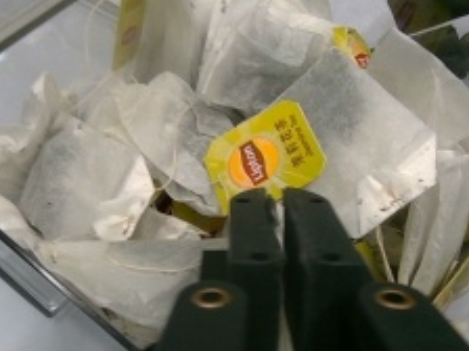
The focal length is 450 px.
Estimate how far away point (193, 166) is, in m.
0.136
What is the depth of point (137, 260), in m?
0.120
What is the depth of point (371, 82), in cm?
12.3
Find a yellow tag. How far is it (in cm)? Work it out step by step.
Pixel: (264, 155)
Opposite edges: (212, 183), (313, 133)
Size in the image = sqrt((313 - 212)^2 + (183 - 133)^2) = 113 px
True size: about 3.2 cm
Distance from the camera = focal length * true size / size in the image = 450 * 3.2 / 113 = 12.7 cm
